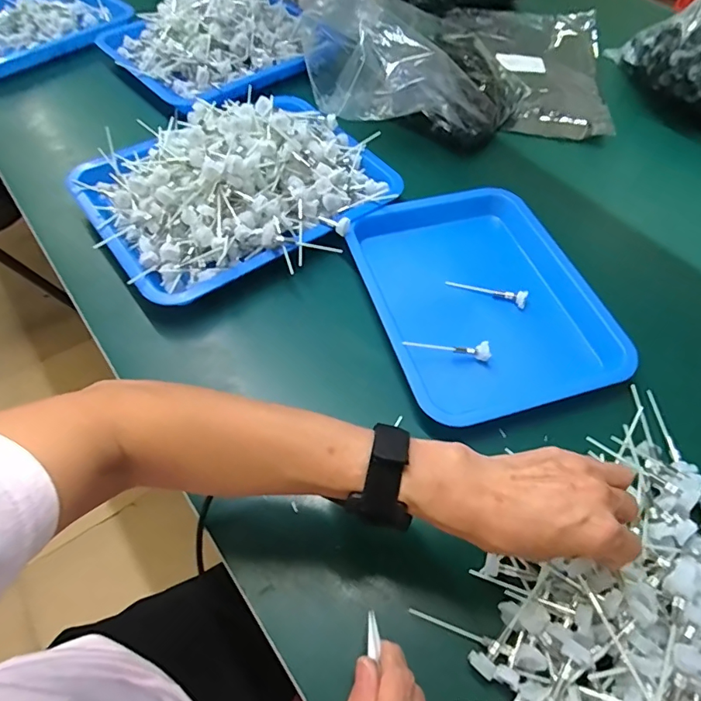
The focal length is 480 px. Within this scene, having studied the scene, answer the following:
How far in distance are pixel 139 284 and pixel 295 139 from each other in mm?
248

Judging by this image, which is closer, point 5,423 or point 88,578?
point 5,423

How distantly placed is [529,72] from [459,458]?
77.0 cm

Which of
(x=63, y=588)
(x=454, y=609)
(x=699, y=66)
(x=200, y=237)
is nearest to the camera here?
(x=454, y=609)

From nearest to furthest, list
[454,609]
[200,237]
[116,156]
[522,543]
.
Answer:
[522,543] < [454,609] < [200,237] < [116,156]

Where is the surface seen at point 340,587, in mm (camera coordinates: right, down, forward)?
(-7, 178, 363)

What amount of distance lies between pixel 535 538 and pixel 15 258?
1363 millimetres

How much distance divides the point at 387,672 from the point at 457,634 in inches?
2.97

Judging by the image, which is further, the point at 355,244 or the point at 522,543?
the point at 355,244

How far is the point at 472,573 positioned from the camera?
1.214ft

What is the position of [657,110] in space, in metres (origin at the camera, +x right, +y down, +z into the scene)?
(0.514, -0.402, 0.807)

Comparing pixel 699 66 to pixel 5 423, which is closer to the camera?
pixel 5 423

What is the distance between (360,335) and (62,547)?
3.206 feet

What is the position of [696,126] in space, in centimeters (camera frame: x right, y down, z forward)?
(57.0, -37.0, 79.4)

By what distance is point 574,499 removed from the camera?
11.13 inches

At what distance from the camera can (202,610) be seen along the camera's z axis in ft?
1.614

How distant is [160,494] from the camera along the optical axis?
1.171 metres

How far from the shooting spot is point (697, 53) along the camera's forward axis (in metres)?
0.710

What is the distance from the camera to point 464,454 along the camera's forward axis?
11.85 inches

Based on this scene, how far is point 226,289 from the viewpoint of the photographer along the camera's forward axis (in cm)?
50.6

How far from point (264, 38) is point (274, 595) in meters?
0.803

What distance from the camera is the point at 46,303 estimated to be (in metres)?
1.496

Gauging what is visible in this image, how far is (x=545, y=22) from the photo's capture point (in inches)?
35.87
